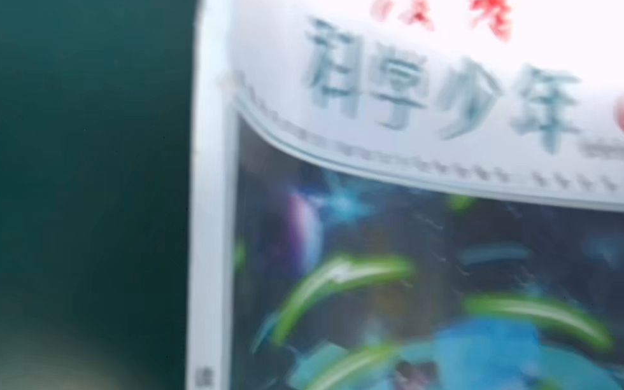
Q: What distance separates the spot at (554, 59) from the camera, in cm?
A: Approximately 14.2 centimetres
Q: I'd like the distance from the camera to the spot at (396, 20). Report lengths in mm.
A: Approximately 135 millimetres
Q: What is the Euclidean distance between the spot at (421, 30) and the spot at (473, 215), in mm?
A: Approximately 51 millimetres
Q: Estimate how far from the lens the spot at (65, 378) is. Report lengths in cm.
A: Approximately 10.6 centimetres
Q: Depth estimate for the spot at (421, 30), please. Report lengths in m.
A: Approximately 0.136 metres
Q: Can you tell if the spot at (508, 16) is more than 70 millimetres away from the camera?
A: Yes
